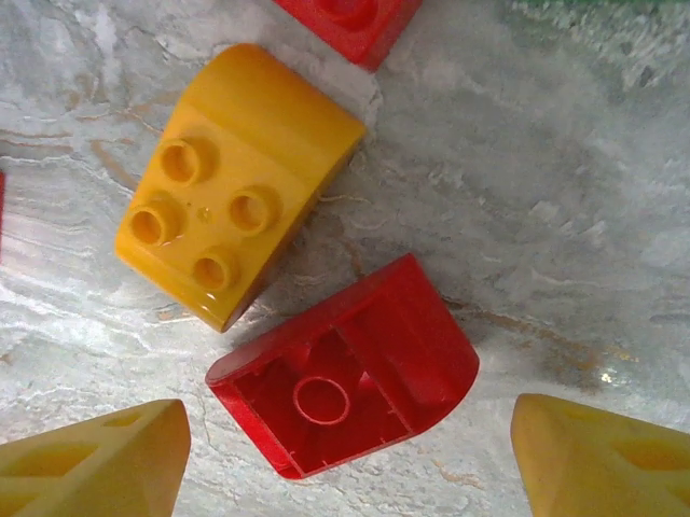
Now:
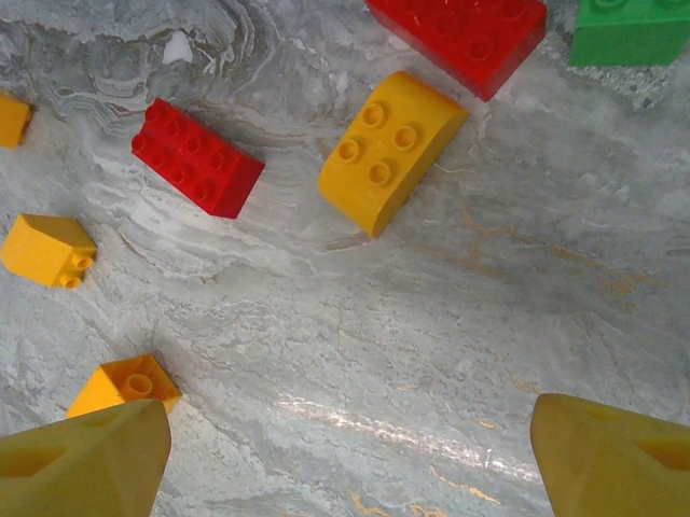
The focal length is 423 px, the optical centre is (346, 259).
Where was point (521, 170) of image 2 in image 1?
[438, 197]
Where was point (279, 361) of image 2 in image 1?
hidden
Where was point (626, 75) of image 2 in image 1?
[617, 21]
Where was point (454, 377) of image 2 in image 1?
[367, 471]
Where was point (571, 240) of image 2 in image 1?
[517, 303]
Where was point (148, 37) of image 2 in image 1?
out of view
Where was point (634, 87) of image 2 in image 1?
[628, 46]
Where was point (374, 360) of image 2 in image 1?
[260, 455]
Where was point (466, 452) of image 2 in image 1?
out of view
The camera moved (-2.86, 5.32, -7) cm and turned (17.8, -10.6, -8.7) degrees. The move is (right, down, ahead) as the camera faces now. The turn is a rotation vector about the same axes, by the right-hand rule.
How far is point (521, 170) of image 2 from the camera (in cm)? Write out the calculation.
In image 1: (438, 197)
Lens distortion: small
Corrected for the turn = (438, 197) rotated by (-17.8, 10.6, 8.7) degrees = (525, 352)
Parallax in y = 352 - 170 = 182 px
Pixels from centre = 352 - 259 = 93 px
Depth = (focal length × move down - pixels from centre × move ahead) / parallax = (423 × 5.32 - 93 × (-7)) / 182 = (2250.36 - (-651)) / 182 = 2901.36 / 182 = 15.9 cm
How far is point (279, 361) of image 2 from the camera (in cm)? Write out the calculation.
In image 1: hidden, so can't triangulate
Depth by eye ≈ 20.0 cm
